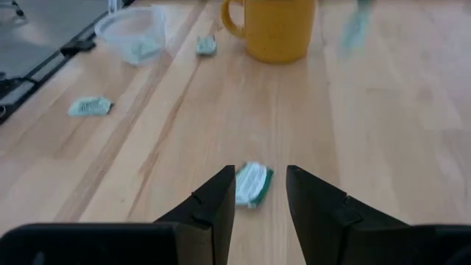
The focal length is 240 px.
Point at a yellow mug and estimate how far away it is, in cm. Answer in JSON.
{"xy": [275, 30], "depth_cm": 31.3}
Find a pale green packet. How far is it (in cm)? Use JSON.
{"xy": [254, 175], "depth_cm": 22.8}
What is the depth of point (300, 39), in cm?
32.8
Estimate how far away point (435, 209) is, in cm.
20.0
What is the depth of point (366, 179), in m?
0.222
